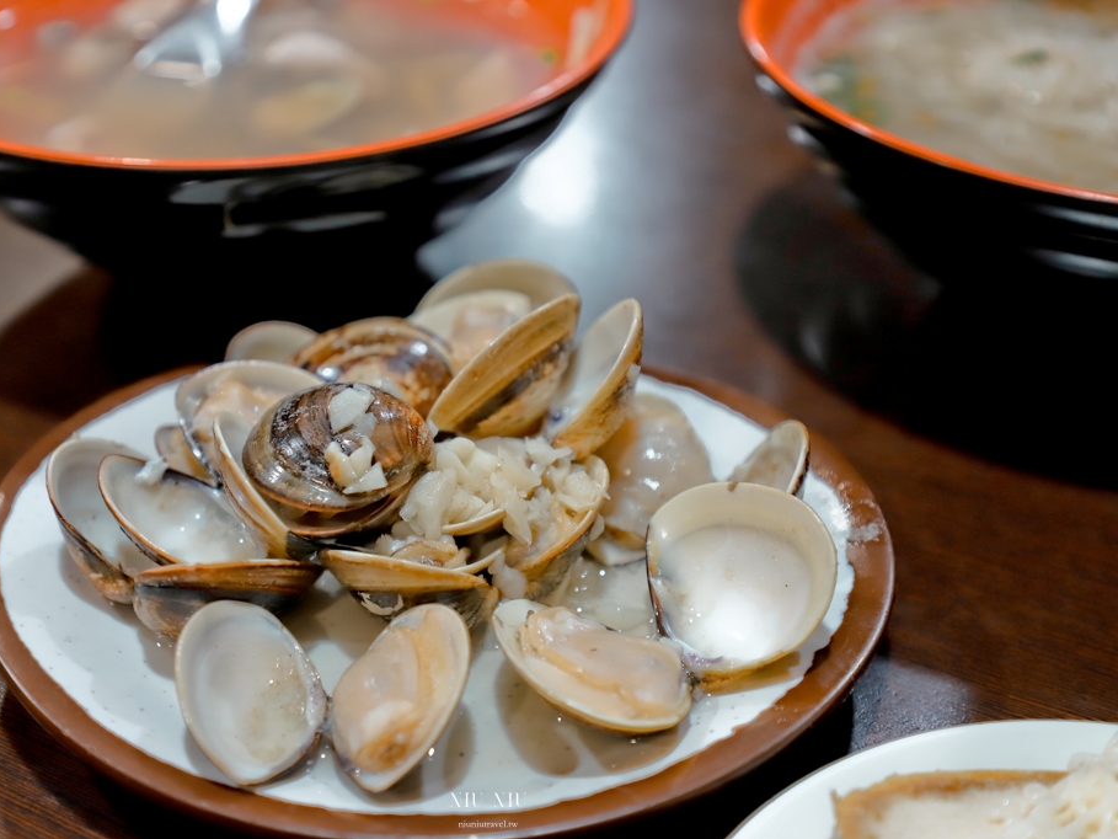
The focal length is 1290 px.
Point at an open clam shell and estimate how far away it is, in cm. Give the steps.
Pixel: (739, 576)
Edges: (711, 677), (761, 485)
Span in the image = sqrt((761 - 711)**2 + (677 - 485)**2) = 198 px
True span ~ 4.3 cm
Distance from the camera = focal length * true span / span in the image = 1290 * 4.3 / 198 = 28.0 cm
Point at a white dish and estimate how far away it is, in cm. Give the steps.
Pixel: (342, 629)
Edges: (15, 629), (790, 685)
Span in the image = sqrt((790 - 15)**2 + (685 - 629)**2) = 777 px
True span ~ 16.3 cm
Distance from the camera = focal length * true span / span in the image = 1290 * 16.3 / 777 = 27.1 cm
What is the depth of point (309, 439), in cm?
27.8
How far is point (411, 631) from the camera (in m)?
0.27
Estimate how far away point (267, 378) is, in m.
0.32
